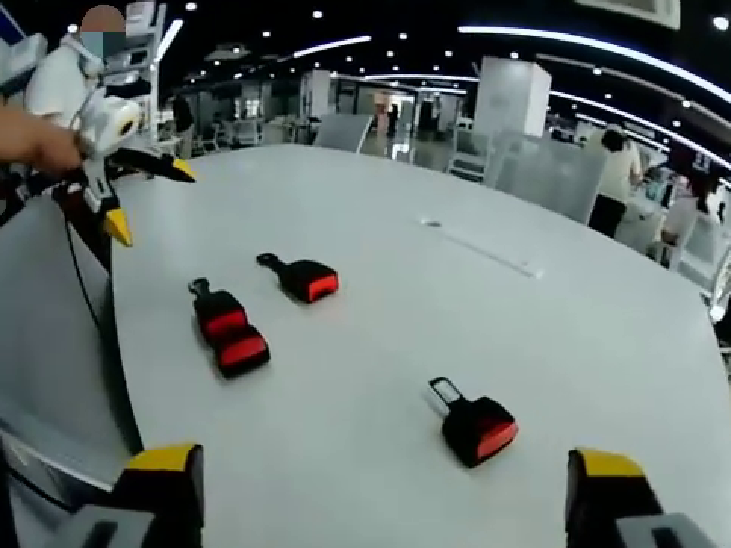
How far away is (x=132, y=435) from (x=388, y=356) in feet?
0.88

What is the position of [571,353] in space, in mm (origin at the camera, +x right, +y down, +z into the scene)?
(256, 92, 329)

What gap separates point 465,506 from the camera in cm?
17.5

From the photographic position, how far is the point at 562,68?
14.307 ft

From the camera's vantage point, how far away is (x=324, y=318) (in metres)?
0.36

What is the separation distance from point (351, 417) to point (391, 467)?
0.06 m

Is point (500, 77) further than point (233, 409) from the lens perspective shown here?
Yes

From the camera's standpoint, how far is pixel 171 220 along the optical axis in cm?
63.9

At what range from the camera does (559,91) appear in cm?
498.5

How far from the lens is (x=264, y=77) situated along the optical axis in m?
6.11

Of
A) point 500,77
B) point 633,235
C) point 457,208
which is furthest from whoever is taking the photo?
point 500,77

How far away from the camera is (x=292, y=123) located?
534.7 centimetres

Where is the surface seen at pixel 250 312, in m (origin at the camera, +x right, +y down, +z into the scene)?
(-0.136, 0.043, 0.359)

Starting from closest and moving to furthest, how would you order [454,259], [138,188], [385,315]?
[385,315], [454,259], [138,188]

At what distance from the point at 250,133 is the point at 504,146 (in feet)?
18.18

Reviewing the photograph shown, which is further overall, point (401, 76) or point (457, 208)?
point (401, 76)

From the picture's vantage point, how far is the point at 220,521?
0.15 metres

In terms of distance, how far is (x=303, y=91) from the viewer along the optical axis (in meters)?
5.90

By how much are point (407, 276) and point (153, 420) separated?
0.37 meters

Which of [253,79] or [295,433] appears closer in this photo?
[295,433]

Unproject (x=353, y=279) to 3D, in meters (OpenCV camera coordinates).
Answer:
(-0.017, 0.007, 0.439)

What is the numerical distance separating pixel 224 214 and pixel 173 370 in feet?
1.58

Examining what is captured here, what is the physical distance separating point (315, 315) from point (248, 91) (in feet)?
24.38
